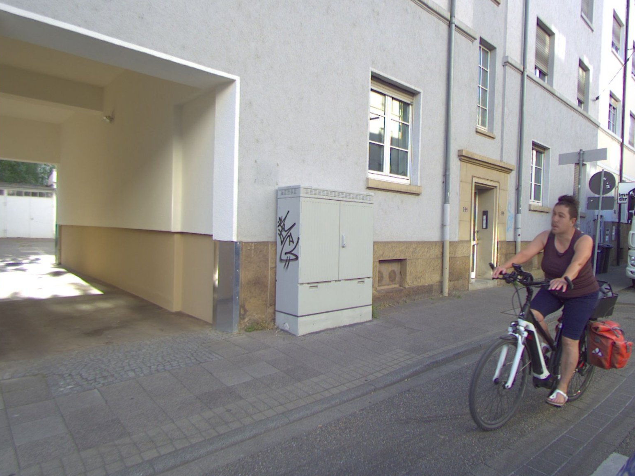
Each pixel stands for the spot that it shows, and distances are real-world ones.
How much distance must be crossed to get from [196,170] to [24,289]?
15.2ft

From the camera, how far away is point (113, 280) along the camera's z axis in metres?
8.86

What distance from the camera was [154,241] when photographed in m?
7.06

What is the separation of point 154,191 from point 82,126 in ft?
17.4

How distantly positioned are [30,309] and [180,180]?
9.45 feet

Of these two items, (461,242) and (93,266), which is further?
(93,266)

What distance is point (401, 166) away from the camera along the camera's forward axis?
26.4 ft

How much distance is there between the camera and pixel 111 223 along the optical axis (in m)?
8.69

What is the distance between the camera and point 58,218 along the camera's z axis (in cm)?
1285

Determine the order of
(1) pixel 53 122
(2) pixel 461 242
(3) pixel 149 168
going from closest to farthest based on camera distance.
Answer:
(3) pixel 149 168 → (2) pixel 461 242 → (1) pixel 53 122

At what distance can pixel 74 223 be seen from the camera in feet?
36.8

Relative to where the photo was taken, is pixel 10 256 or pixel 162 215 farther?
pixel 10 256

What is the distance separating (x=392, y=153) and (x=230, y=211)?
4.04m

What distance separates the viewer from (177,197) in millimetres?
6338

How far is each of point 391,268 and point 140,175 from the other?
4.77 meters

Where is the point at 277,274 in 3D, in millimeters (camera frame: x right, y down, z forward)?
(-526, 471, 5512)

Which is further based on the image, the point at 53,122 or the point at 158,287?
the point at 53,122

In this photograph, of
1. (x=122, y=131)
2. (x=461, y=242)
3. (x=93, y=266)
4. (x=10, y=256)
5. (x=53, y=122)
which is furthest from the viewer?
(x=10, y=256)

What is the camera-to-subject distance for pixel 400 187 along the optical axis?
7214 mm

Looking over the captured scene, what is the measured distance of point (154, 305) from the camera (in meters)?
6.72

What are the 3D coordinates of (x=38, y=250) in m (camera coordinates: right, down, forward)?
(-11.27, 0.48, 17.01)

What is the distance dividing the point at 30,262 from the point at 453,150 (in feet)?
41.5

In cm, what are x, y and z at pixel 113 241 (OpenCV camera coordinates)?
(-431, 7, 884)
